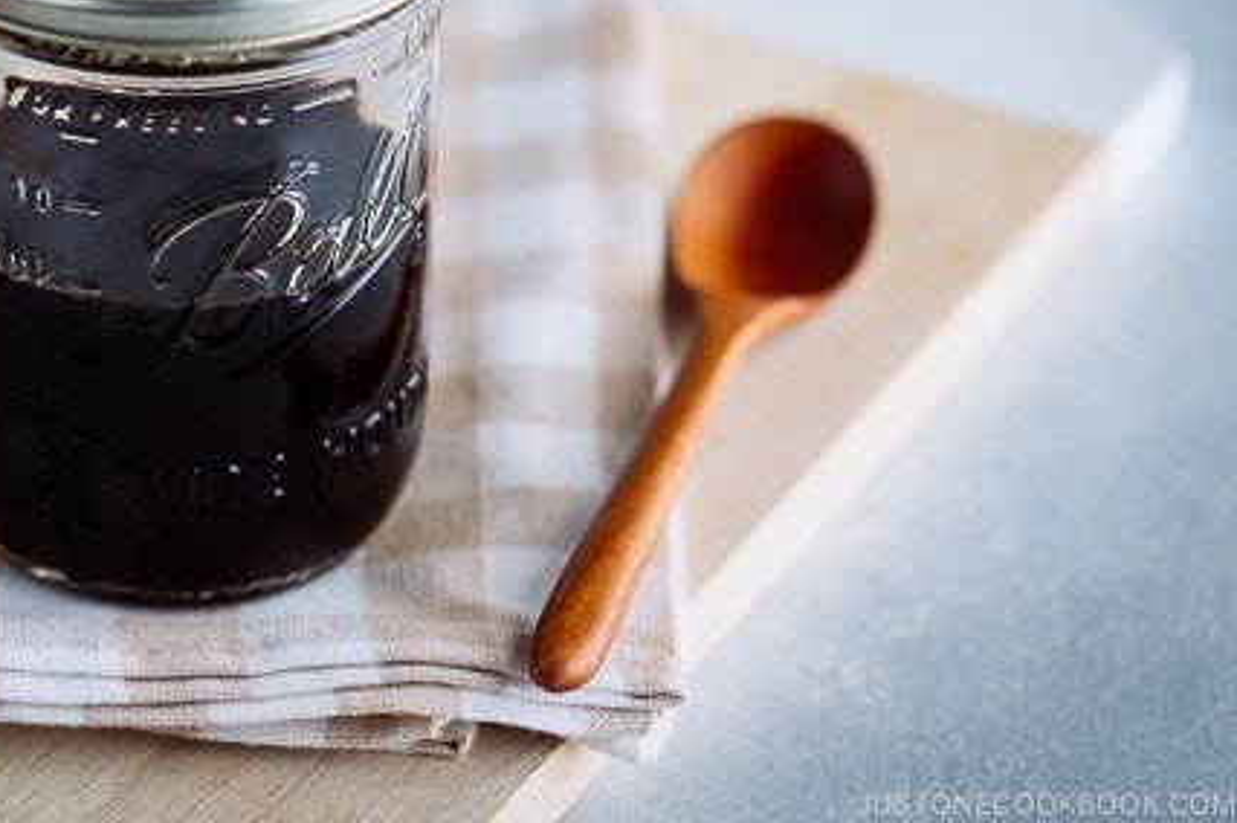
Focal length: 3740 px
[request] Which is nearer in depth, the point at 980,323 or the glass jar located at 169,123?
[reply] the glass jar located at 169,123
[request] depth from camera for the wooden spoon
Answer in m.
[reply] 0.684 metres
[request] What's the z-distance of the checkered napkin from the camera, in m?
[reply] 0.626 metres
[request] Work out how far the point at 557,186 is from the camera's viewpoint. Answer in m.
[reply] 0.709 metres
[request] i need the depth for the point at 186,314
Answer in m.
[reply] 0.569 metres
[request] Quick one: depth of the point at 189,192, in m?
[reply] 0.558 metres
